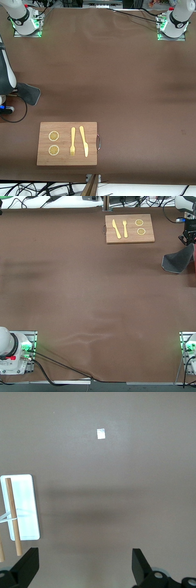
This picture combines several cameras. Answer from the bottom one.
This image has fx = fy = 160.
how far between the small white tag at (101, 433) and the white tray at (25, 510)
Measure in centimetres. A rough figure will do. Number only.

37

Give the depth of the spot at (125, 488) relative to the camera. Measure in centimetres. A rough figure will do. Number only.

55

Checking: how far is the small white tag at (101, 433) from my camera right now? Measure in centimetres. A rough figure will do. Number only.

51

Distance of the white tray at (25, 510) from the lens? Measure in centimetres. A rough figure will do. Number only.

55

